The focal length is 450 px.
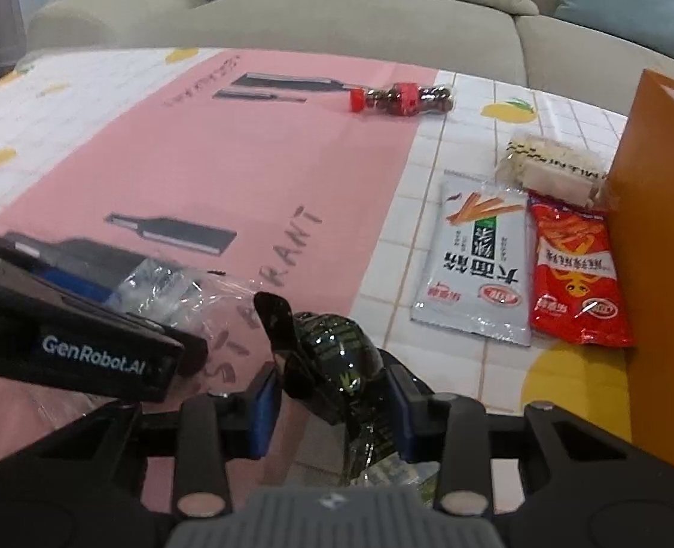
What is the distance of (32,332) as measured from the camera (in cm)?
8.2

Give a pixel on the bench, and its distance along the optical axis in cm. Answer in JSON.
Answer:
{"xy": [222, 166], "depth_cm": 32.5}

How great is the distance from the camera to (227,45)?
581 millimetres

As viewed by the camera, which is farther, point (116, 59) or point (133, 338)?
point (116, 59)

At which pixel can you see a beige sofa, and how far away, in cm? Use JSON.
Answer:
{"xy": [281, 16], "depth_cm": 66.7}

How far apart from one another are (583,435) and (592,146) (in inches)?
15.86

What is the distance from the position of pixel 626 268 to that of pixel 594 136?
0.787 feet

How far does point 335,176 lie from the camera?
1.030 feet

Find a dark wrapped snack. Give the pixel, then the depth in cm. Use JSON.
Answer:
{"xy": [338, 357], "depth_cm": 13.2}

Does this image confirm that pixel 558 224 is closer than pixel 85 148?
Yes

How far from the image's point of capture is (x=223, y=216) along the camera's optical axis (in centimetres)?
27.9

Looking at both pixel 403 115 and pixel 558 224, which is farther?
pixel 403 115

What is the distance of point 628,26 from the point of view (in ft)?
2.501

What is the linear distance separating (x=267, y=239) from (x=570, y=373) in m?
0.186

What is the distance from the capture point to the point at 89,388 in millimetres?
97

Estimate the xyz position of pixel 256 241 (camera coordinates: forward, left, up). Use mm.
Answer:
(263, 48, 19)

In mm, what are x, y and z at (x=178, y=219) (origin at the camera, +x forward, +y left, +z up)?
(278, 103, 36)

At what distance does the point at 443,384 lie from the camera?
0.196 m

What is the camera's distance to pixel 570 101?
466mm

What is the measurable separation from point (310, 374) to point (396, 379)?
0.032 meters
